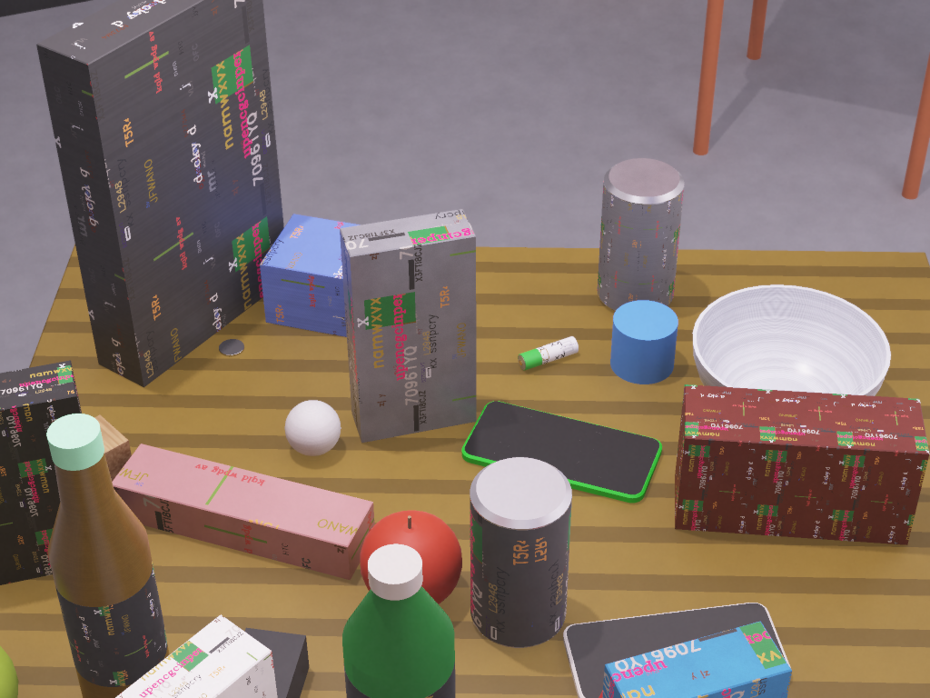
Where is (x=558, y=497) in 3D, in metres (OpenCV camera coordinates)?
(0.060, 0.095, 1.032)

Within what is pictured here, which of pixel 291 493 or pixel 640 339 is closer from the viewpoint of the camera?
pixel 291 493

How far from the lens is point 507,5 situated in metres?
3.388

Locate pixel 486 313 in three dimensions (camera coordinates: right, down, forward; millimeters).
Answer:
(18, -31, 1380)

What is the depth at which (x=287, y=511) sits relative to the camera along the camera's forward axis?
3.761ft

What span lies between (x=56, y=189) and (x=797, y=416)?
78.65 inches

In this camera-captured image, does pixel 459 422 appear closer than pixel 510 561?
No

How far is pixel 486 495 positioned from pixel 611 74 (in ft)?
7.346

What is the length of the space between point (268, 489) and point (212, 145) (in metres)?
0.285

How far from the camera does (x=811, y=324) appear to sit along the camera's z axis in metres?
1.305

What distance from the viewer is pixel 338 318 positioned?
134.4 cm

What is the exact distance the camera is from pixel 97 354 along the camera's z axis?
4.334ft

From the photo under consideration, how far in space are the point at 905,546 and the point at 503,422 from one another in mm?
316

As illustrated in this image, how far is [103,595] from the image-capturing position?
966 mm

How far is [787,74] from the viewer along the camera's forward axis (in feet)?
10.365

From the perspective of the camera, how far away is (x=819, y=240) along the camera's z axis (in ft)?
8.937
